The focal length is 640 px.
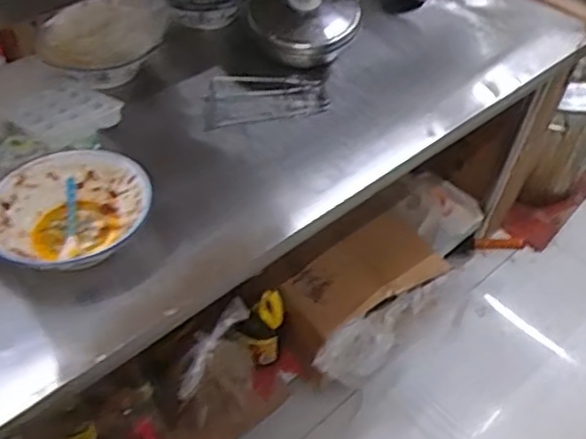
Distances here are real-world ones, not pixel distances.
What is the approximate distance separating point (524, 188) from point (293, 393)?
989 mm

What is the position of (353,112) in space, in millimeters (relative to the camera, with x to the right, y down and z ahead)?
(110, -194, 1155)

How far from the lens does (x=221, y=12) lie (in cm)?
126.9

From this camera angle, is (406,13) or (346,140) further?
(406,13)

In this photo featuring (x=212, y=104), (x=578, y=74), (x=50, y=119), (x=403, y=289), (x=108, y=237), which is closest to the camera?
(x=108, y=237)

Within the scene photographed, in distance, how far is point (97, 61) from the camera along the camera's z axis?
43.14 inches

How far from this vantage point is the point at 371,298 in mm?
1342

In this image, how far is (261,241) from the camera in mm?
951

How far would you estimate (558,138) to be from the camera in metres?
1.875

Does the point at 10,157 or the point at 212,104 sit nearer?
the point at 10,157

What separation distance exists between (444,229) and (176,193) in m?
0.998

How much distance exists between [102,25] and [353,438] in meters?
1.082

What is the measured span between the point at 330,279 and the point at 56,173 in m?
0.660

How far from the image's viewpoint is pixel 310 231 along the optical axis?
39.67 inches

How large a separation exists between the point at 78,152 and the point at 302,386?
892 mm

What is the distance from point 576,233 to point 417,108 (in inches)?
43.86

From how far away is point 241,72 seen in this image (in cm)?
122.6

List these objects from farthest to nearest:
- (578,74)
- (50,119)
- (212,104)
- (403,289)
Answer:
(578,74) > (403,289) > (212,104) > (50,119)

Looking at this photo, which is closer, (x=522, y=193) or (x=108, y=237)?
(x=108, y=237)

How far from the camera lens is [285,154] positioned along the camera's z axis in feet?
3.500

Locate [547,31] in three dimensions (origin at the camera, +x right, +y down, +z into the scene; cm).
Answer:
(54.7, -40.5, 135.8)

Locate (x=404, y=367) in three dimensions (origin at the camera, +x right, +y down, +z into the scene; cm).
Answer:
(29.4, 39.1, 166.9)

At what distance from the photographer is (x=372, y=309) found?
1.333 metres
